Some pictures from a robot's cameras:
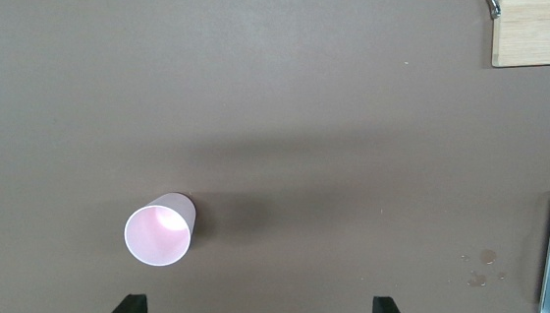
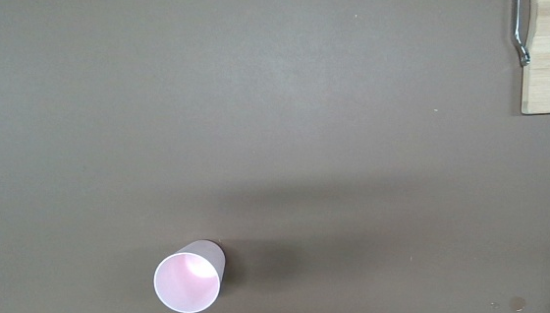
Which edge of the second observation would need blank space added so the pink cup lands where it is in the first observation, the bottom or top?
bottom
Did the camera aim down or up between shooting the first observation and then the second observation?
up
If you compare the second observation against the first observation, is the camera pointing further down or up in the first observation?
down
